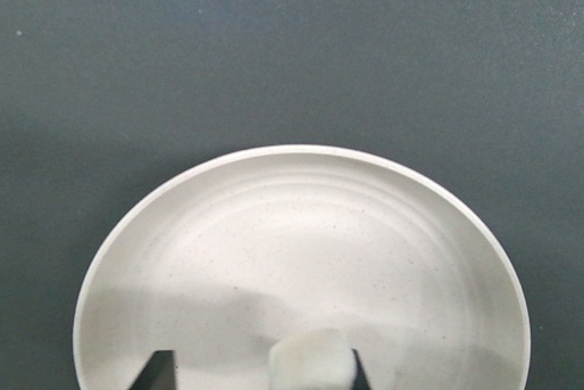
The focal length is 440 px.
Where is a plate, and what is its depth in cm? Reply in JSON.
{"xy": [272, 243], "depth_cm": 20.3}
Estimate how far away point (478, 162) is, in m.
0.19
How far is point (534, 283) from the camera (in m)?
0.21
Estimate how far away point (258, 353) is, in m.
0.22
